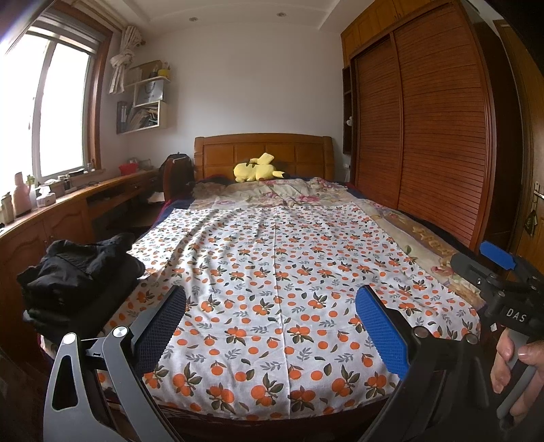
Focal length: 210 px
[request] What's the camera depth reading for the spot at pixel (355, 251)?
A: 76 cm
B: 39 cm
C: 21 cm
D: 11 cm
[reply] A
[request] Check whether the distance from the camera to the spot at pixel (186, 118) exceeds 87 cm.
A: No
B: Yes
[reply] B
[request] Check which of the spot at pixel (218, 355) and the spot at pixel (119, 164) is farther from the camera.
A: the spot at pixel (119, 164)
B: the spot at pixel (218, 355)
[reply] A
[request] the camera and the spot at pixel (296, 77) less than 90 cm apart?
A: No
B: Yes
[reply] A
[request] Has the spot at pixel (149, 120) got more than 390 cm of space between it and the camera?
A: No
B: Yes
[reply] A
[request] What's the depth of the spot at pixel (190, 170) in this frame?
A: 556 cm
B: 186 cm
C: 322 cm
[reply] B
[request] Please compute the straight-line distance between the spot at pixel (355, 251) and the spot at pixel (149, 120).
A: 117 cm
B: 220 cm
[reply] B
